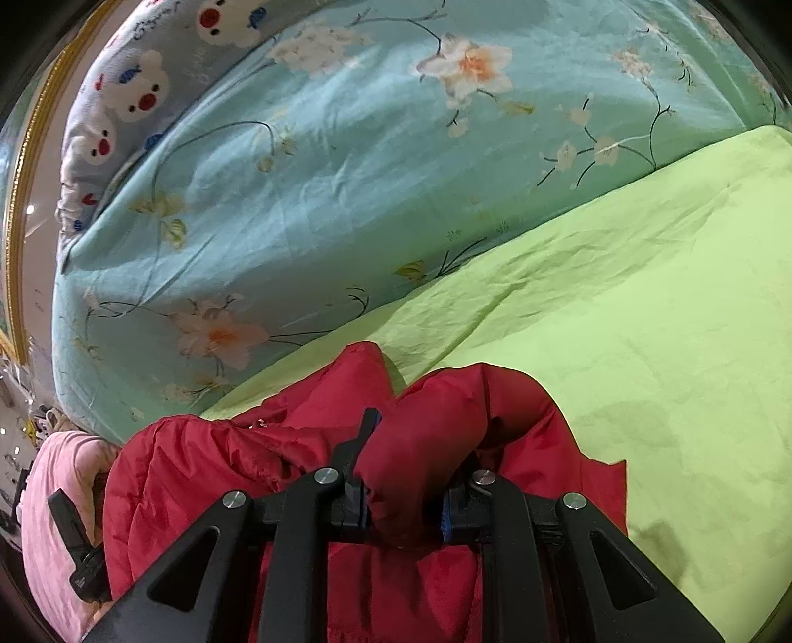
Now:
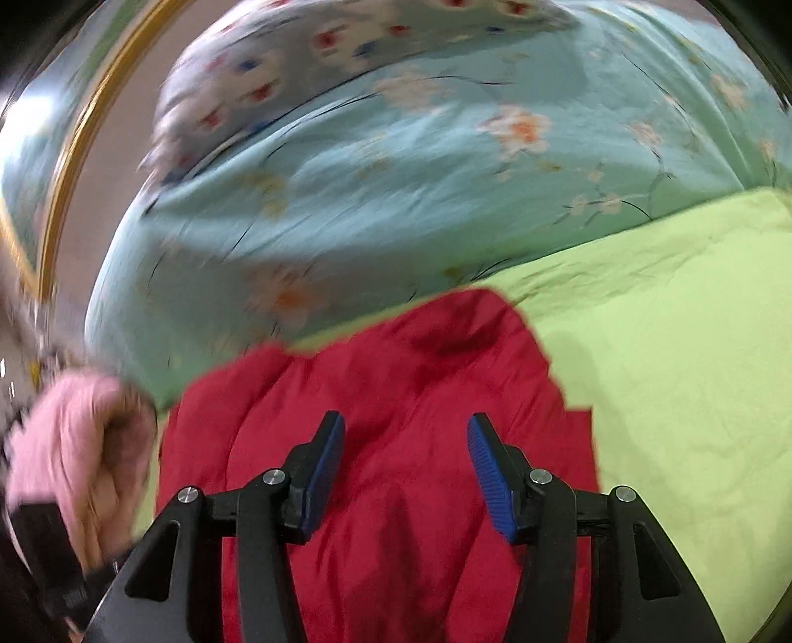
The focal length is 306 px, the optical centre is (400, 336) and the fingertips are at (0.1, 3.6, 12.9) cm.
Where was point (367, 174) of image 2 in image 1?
[271, 163]
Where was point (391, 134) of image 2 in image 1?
[296, 104]
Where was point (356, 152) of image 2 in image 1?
[255, 138]
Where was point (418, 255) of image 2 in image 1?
[356, 257]
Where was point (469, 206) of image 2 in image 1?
[415, 177]
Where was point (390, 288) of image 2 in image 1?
[333, 303]
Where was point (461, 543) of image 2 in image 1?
out of view
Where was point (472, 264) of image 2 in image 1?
[434, 255]
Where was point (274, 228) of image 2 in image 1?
[180, 258]
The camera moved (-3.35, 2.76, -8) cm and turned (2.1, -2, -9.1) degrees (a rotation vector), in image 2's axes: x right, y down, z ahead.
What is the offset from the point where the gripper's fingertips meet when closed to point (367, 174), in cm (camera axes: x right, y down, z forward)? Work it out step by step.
Match in image 1: (271, 163)
Lens distortion: too large to triangulate
Depth ≈ 26.7 cm
Right of the camera ≈ -3.2 cm
Down from the camera ≈ -15.8 cm
Offset = (right, down, depth) − fingertips = (-3.2, -15.8, 26.7) − (0.1, 3.6, 12.9) = (-3.3, -19.4, 13.8) cm
Is that point where the fingertips would close? no
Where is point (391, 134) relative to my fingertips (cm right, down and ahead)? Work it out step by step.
Match in image 1: (296, 104)
Lens distortion: too large to triangulate
Depth ≈ 25.2 cm
Right of the camera ≈ -0.9 cm
Down from the camera ≈ -19.8 cm
Offset = (right, down, depth) − fingertips = (-0.9, -19.8, 25.2) − (0.1, 3.6, 12.9) = (-1.0, -23.4, 12.3) cm
Is that point where the fingertips would close? no
